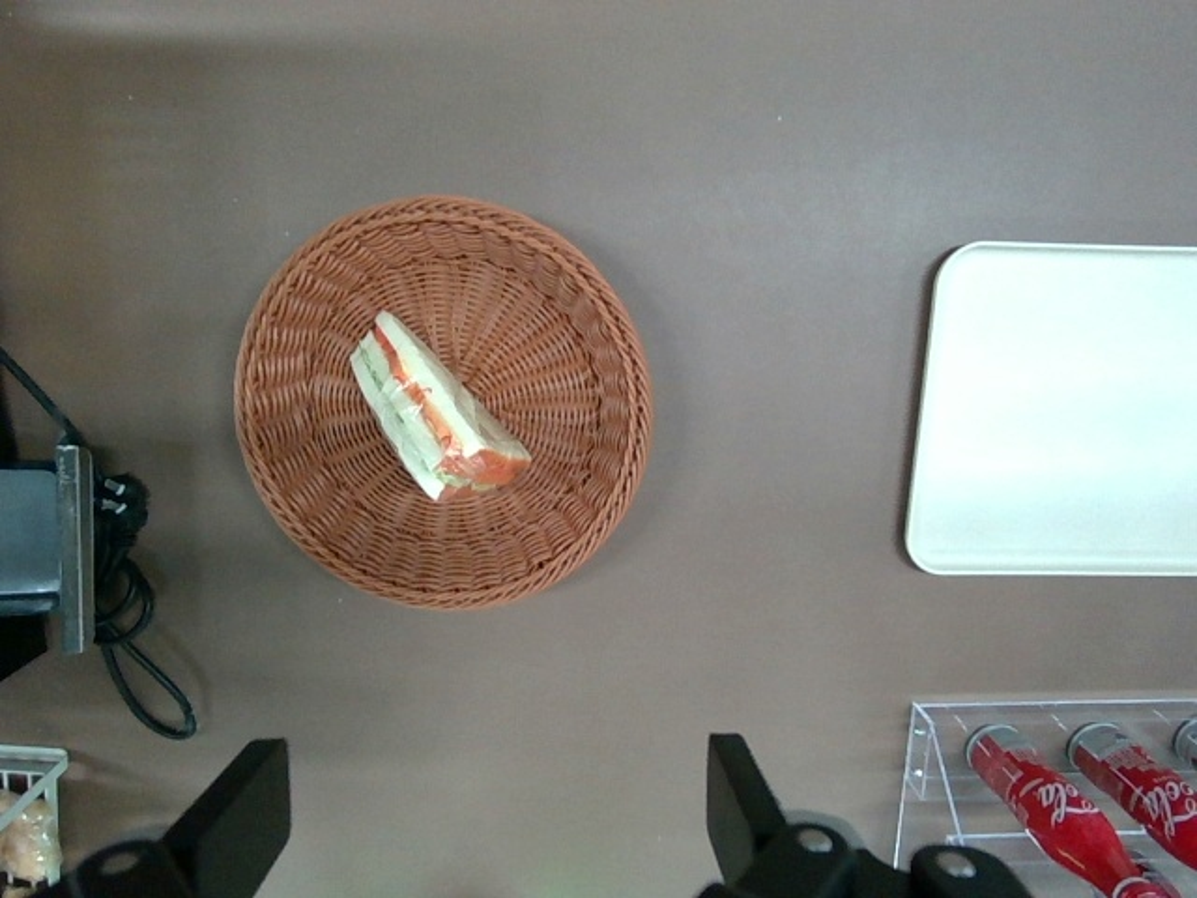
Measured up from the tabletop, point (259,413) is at 45 millimeters.
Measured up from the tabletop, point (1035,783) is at 93 millimeters.
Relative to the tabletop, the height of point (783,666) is 0 millimeters.
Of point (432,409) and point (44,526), point (432,409) is lower.
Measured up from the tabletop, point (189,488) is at 0 millimeters.
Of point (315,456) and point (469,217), point (469,217) is higher.
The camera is 566 millimeters above the tabletop.
